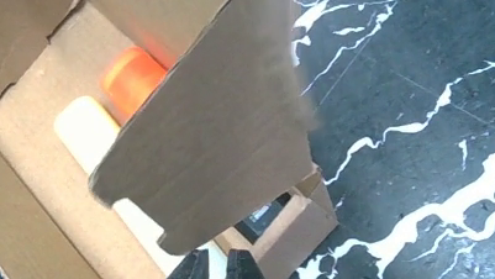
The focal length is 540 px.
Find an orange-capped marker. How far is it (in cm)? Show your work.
Location: (135, 75)
Opposite edges: (111, 103), (150, 57)
Size in pixels = sqrt((150 - 111)^2 + (103 - 57)^2) = 60 px
Physical size ≈ 2.7 cm
Distance = focal length * physical size / size in pixels = 540 * 2.7 / 60 = 24.3 cm
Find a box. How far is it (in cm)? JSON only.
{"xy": [36, 12], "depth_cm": 25.7}
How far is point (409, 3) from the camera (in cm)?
21.7
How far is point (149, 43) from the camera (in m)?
0.229
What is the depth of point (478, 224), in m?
0.192
